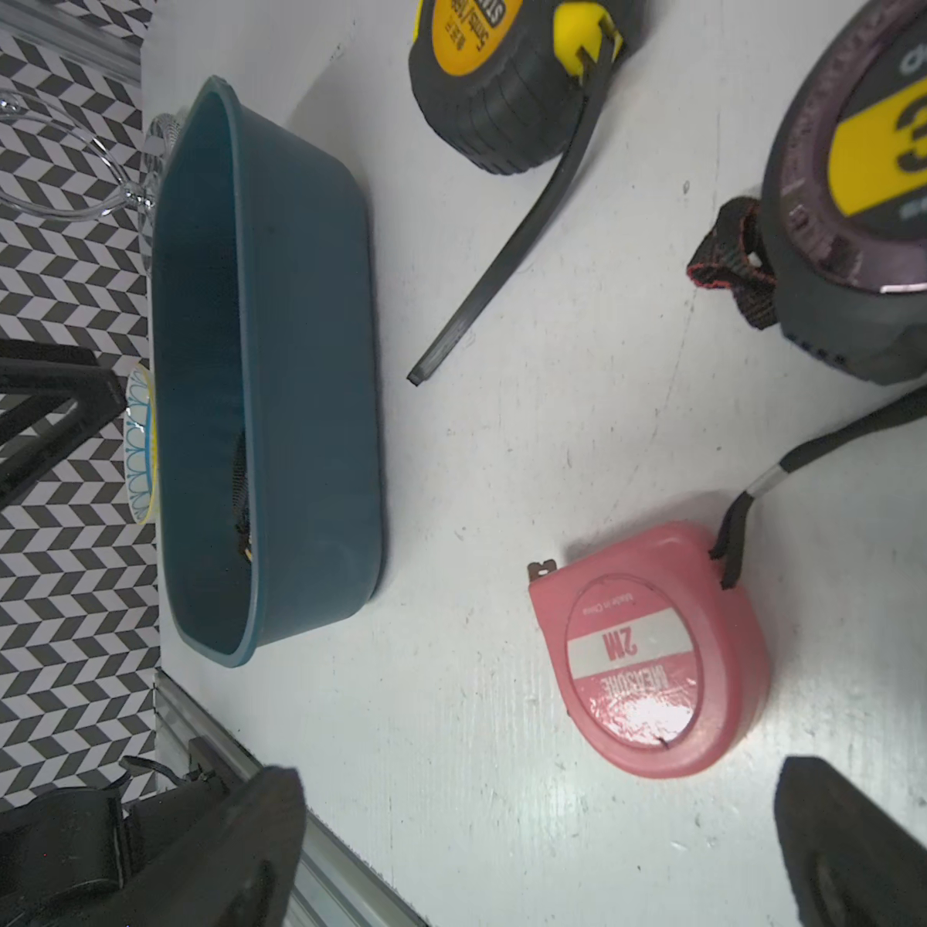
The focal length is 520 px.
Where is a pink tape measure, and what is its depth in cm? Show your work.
Position in the image: (655, 642)
Edges: (559, 685), (757, 622)
Apparent size = √((757 − 559)² + (685 − 622)²) = 208 px
Physical size ≈ 5.5 cm
Distance from the camera = focal length × physical size ÷ apparent size = 520 × 5.5 ÷ 208 = 13.8 cm
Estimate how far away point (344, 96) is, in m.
0.26
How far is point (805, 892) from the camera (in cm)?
8.4
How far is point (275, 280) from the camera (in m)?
0.21
